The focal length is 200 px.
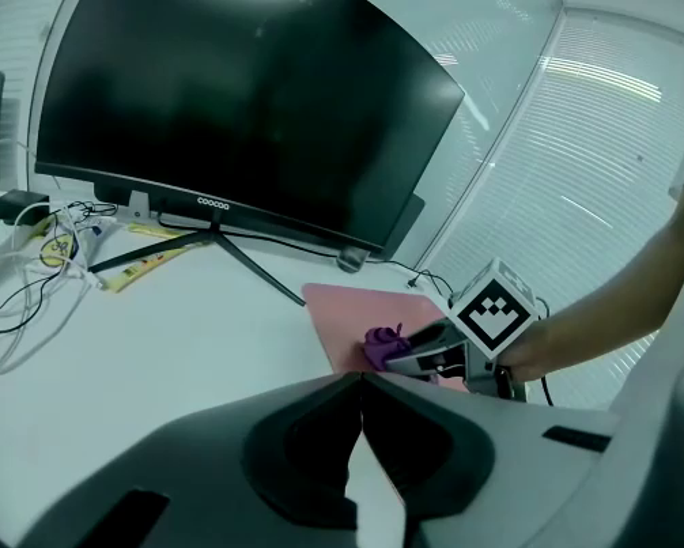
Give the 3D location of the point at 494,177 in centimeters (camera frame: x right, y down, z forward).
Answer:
(59.2, -38.4, 63.4)

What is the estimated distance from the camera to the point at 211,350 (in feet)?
0.685

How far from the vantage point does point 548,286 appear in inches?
18.16

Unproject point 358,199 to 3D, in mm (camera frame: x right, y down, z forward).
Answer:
(26, -126, 331)

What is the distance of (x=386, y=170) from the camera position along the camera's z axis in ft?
1.042

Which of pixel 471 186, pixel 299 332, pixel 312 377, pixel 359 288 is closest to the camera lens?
pixel 312 377

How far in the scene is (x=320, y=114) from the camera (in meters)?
0.236

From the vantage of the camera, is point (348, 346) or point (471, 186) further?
point (471, 186)

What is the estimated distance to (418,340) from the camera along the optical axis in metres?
0.282

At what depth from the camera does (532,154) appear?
504 millimetres

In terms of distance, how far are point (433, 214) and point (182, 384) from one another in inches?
32.45

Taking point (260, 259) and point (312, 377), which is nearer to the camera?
point (312, 377)

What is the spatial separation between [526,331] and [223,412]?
0.834 feet

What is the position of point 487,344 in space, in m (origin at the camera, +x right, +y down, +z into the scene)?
(0.138, 0.069, 0.162)

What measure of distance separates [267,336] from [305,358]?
2.28 inches

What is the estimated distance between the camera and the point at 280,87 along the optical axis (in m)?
0.200

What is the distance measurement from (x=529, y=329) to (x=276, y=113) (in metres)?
0.389

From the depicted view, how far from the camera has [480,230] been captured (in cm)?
67.4

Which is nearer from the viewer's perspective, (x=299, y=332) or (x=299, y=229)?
(x=299, y=332)

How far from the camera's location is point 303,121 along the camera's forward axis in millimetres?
235

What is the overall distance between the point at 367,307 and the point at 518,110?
0.978 meters

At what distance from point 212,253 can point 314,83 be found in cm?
31.8

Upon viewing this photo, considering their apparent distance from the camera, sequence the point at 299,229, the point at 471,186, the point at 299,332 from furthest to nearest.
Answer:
1. the point at 471,186
2. the point at 299,229
3. the point at 299,332
